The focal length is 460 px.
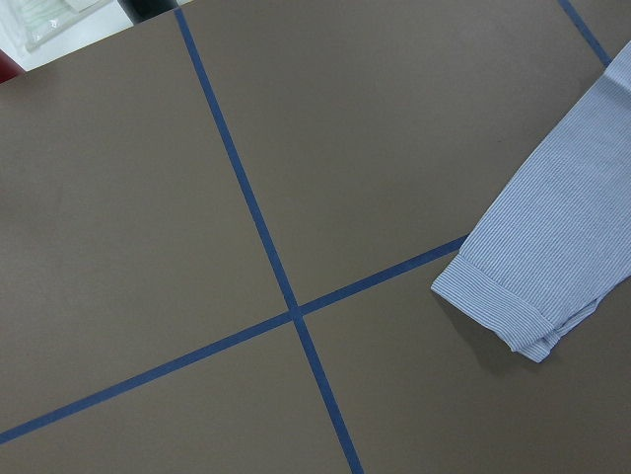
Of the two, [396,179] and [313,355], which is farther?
[396,179]

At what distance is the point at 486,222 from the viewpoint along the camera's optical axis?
0.450 metres

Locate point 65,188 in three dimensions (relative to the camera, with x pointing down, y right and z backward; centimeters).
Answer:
(-5.8, -27.9, -51.1)

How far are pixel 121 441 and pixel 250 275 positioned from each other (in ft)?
0.650

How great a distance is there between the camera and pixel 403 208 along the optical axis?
0.463 m

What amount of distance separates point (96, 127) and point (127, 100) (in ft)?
0.158

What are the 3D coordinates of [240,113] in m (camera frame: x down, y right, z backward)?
(-0.141, -0.085, -0.511)

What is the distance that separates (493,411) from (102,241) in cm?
42.2

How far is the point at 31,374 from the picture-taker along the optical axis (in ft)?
1.510

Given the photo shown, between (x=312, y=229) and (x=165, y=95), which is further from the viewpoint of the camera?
(x=165, y=95)

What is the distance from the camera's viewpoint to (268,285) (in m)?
0.457

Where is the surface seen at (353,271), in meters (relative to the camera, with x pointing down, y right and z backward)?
(0.031, 0.037, -0.452)

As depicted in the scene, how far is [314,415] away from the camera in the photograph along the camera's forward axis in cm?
42.1

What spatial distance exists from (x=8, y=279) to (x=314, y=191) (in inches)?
13.42

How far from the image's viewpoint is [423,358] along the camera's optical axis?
424 mm

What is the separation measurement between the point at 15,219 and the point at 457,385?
496 millimetres

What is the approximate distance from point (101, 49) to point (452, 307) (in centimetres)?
50.3

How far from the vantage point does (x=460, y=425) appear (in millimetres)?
406

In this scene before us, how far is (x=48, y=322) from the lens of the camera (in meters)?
0.472

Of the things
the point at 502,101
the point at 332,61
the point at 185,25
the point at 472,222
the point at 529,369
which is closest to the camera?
the point at 529,369

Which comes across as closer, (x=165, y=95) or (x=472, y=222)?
(x=472, y=222)

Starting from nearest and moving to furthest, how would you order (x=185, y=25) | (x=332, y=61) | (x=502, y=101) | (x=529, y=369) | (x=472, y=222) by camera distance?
(x=529, y=369), (x=472, y=222), (x=502, y=101), (x=332, y=61), (x=185, y=25)

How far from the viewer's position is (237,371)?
17.29 inches
